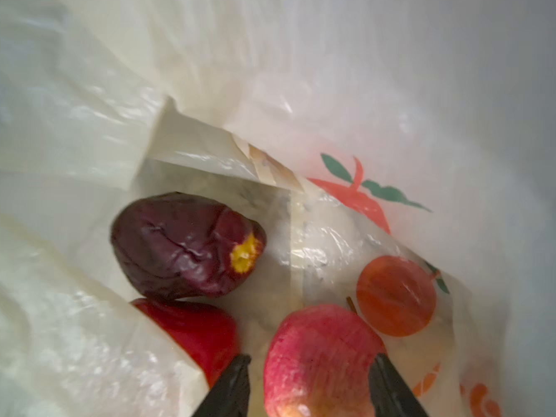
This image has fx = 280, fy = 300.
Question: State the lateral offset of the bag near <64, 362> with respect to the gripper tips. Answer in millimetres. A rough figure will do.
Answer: Left: 95 mm.

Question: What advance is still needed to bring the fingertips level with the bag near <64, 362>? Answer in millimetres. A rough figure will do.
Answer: 9 mm.

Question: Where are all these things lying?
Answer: They are lying inside a pale plastic bag with fruit and vegetable pictures printed on it.

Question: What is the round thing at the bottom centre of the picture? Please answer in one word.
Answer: Apple

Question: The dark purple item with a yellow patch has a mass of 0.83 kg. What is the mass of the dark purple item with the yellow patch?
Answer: Its mass is 0.83 kg.

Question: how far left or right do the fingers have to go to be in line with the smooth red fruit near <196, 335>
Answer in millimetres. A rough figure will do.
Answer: Left: 58 mm.

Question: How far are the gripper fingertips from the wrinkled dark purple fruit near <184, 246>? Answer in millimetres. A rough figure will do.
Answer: 82 mm.

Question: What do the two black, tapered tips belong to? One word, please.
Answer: Gripper

